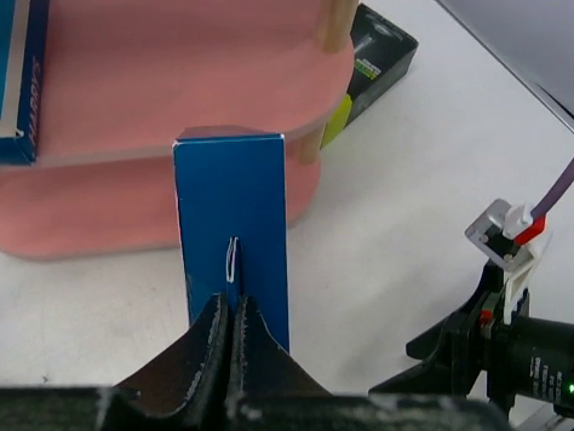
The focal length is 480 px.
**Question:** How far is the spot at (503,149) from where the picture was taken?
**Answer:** 62.9 centimeters.

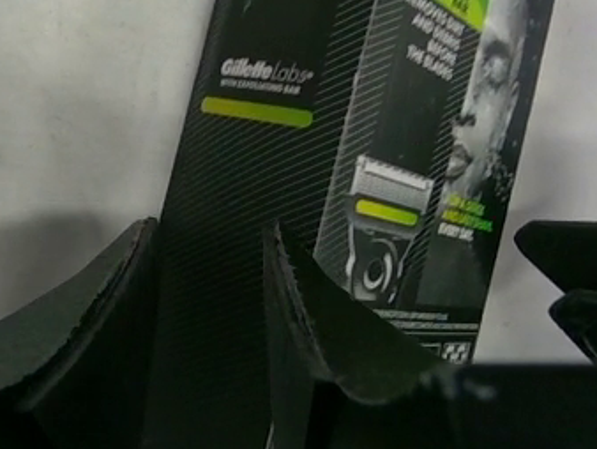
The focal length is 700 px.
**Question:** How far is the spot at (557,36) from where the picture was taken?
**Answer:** 37.7 centimeters.

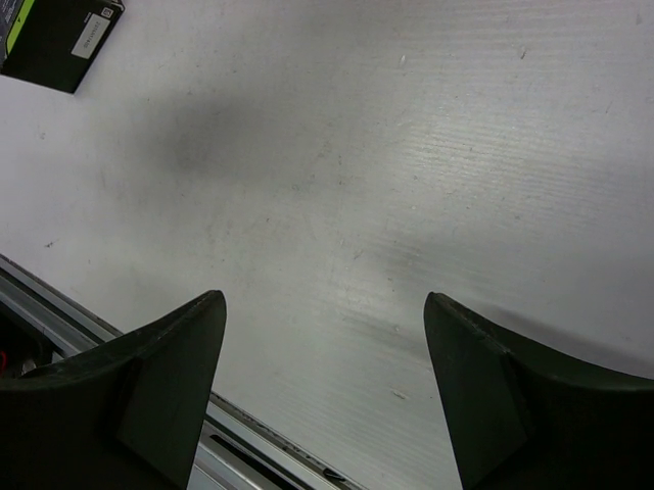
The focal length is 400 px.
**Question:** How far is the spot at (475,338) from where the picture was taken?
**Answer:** 9.6 centimeters.

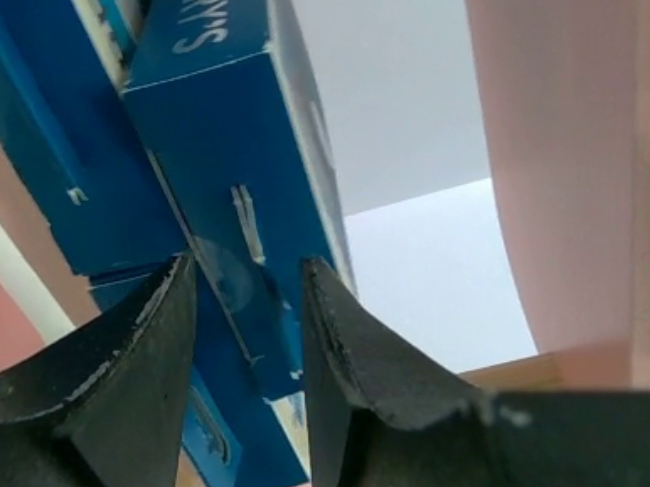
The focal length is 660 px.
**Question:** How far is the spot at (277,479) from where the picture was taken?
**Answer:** 24.1 centimeters.

